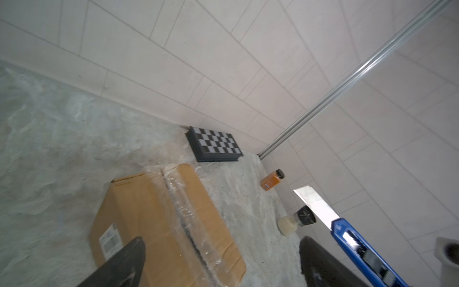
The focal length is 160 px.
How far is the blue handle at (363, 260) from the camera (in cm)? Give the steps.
Real size ≈ 2.7 cm
Edges: (357, 267), (374, 250)
Apparent size = sqrt((374 - 357)^2 + (267 - 250)^2) = 24 px
Depth = focal length * real size / apparent size = 160 * 2.7 / 24 = 18.0 cm
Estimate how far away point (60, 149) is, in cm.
31.3
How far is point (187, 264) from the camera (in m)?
0.187
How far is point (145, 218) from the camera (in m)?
0.186
